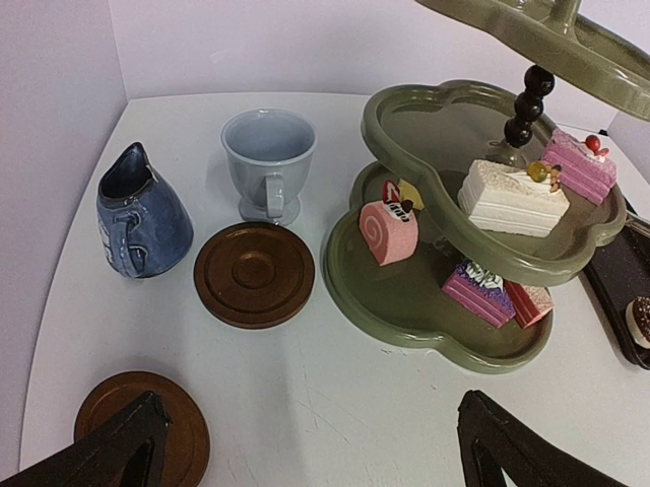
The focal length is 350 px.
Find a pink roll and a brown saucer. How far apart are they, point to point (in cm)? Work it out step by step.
Pink roll: pixel (389, 228), depth ≈ 30.9 cm
Brown saucer: pixel (254, 269), depth ≈ 30.9 cm
Difference in the image plane ≈ 12.8 cm
Depth difference = 30.9 - 30.9 = 0.0 cm
Distance = √(difference in the image plane² + depth difference²) = √(12.8² + 0.0²) = 12.8 cm
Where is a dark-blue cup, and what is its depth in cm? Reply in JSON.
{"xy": [145, 225], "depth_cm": 26.2}
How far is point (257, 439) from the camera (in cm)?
22.4
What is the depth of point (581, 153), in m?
0.216
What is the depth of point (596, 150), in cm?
20.9
